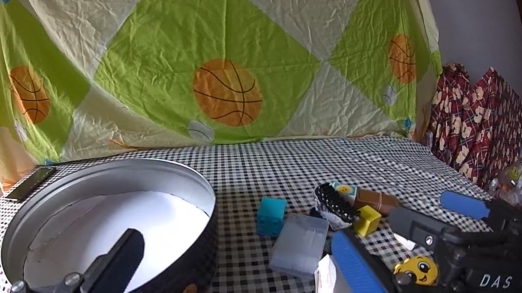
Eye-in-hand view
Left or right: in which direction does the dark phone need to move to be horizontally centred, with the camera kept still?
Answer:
Right
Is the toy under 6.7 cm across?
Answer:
Yes
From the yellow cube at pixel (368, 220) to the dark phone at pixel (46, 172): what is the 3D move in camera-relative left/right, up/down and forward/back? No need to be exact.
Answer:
64 cm left, 5 cm up, 17 cm forward
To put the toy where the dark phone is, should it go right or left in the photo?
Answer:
Left
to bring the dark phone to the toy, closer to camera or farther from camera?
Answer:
Closer
